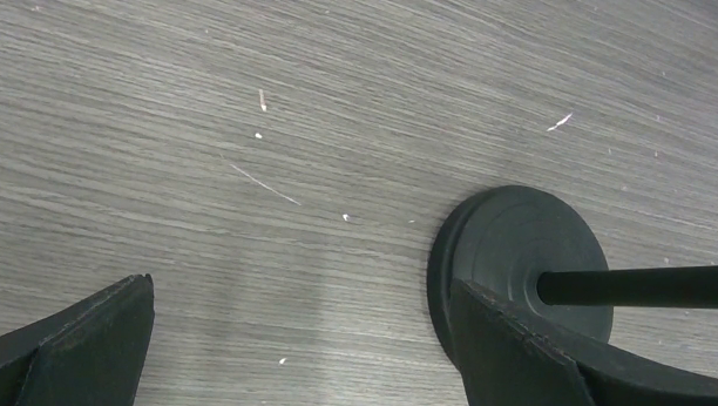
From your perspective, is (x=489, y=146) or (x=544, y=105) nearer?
(x=489, y=146)

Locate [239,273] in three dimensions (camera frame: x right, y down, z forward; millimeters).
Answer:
(-51, 30, 212)

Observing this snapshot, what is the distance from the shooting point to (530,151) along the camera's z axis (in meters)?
0.303

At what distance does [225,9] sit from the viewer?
23.6 cm

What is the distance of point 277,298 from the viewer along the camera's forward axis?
0.217 metres

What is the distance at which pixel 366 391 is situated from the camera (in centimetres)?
22.6

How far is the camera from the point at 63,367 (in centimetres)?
8.8

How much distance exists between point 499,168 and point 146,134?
18.6 centimetres

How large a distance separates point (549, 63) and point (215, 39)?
8.06 inches

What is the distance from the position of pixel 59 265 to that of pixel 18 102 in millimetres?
66

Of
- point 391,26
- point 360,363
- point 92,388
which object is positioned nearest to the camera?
point 92,388

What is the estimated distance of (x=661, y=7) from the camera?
15.35 inches

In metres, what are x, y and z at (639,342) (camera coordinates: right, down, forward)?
(0.164, 0.082, 0.309)

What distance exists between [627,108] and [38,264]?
350 mm

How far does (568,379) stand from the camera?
84mm

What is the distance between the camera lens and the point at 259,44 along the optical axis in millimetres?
240

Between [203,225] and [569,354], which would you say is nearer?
[569,354]

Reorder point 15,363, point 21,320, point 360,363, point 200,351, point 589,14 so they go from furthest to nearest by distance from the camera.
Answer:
point 589,14
point 360,363
point 200,351
point 21,320
point 15,363

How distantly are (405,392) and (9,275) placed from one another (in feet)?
0.569

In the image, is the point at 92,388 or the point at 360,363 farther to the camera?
the point at 360,363

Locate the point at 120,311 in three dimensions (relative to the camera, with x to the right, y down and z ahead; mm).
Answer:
(-58, 26, 117)

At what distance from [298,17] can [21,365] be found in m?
0.214

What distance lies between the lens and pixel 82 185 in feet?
0.626
